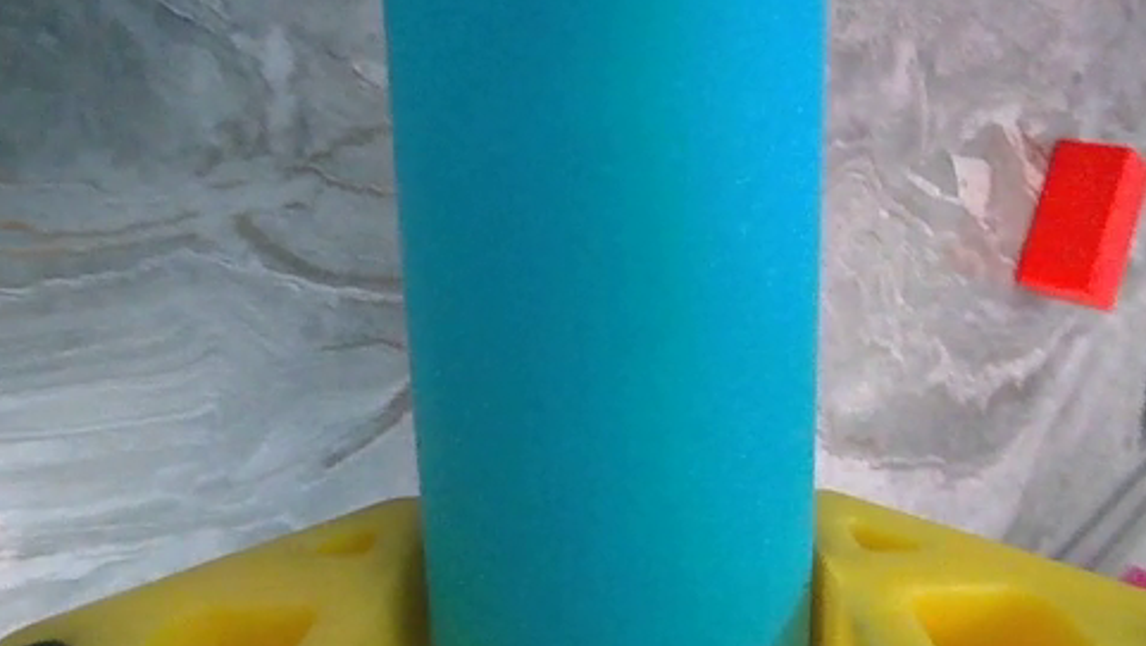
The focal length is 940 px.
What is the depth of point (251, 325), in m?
0.159
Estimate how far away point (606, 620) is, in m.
0.062
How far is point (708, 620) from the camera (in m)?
0.064
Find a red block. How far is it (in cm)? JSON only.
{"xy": [1085, 225], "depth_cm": 35.7}
